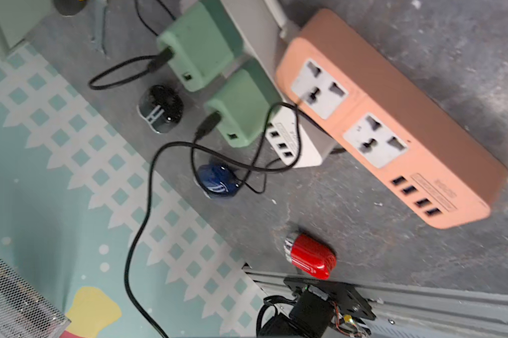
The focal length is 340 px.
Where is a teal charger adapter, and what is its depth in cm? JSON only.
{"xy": [205, 42], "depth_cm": 22.2}
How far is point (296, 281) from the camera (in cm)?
63.3
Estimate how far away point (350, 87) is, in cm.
20.9
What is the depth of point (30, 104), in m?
0.769
